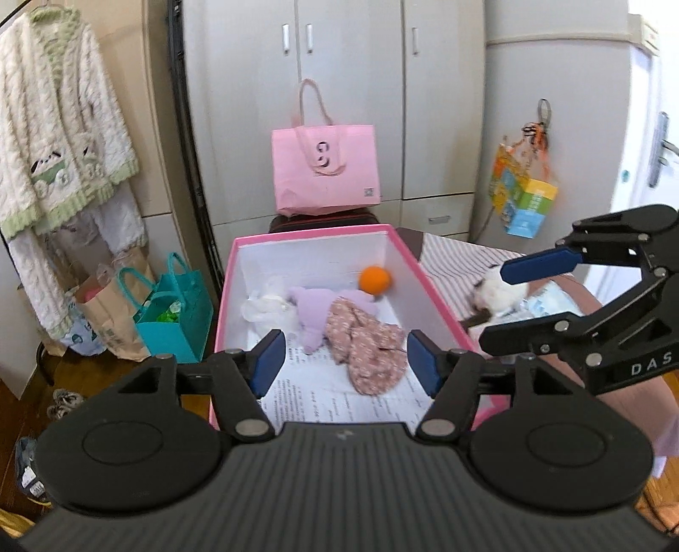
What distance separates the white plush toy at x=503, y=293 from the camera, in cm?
Around 38 cm.

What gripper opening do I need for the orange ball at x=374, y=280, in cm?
Around 5 cm.

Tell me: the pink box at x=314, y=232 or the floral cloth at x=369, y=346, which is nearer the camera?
The floral cloth.

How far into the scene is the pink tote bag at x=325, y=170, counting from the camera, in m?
Around 0.92 m.

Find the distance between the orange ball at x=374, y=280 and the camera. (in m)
Around 0.42 m.

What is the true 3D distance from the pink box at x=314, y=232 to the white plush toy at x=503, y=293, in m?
Around 0.26 m.

